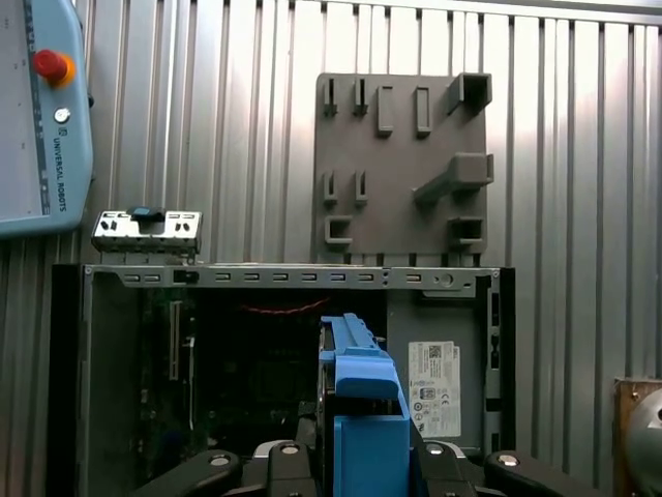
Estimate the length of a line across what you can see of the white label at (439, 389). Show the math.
Physical size ≈ 4.2 cm
Endpoints: (409, 390), (459, 389)
Size in the image = sqrt((459 - 409)^2 + (390 - 389)^2) = 50 px
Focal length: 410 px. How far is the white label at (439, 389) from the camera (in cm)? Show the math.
Distance = focal length * physical size / size in the image = 410 * 4.2 / 50 = 34.4 cm
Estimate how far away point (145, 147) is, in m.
0.48
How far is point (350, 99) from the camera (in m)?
0.49
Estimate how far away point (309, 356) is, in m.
0.47
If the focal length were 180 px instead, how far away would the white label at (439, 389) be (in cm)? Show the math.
Distance = focal length * physical size / size in the image = 180 * 4.2 / 50 = 15.1 cm
